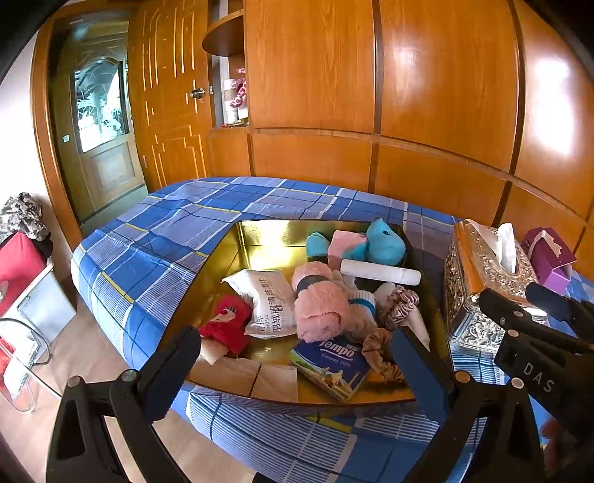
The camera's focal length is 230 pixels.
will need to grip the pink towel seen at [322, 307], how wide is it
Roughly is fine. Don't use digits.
Five centimetres.
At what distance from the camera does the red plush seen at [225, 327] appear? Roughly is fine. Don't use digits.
Twenty-one centimetres.
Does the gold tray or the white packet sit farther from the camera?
The gold tray.
